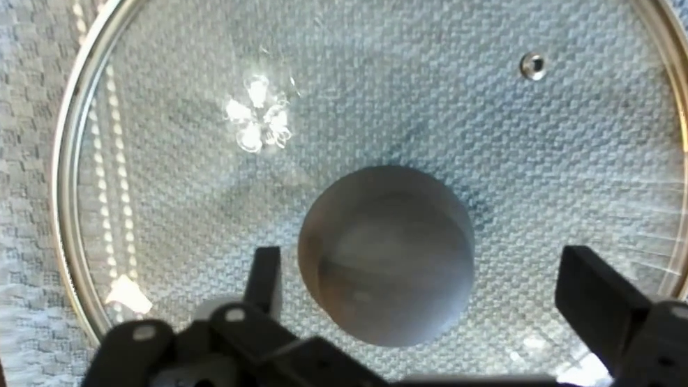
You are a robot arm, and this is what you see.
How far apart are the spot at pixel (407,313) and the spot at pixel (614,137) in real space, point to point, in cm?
I get 11.8 centimetres.
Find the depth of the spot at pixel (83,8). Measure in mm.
Around 203 millimetres.
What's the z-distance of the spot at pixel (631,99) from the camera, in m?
I'd estimate 0.211 metres.
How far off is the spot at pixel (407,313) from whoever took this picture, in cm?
Somewhere near 17.0 centimetres.
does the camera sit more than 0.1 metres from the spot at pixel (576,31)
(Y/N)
Y
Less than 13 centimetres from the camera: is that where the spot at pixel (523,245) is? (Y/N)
N
